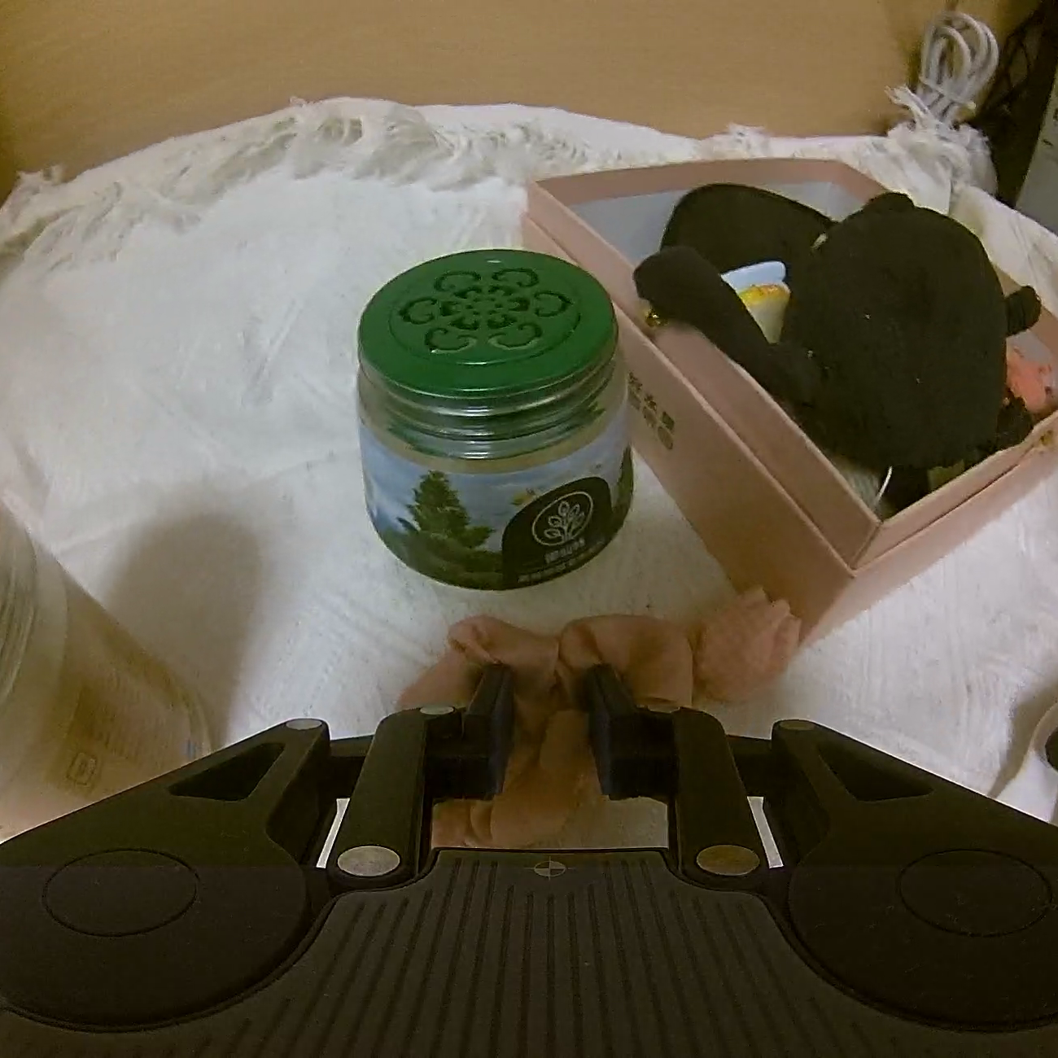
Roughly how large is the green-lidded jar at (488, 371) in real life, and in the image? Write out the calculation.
True span ≈ 9.6 cm
Opposite edges: (479, 250), (506, 587)
Span in the image = √((506 − 479)² + (587 − 250)²) = 338 px
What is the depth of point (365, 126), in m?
0.216
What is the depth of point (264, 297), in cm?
22.4
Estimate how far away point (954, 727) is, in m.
0.160
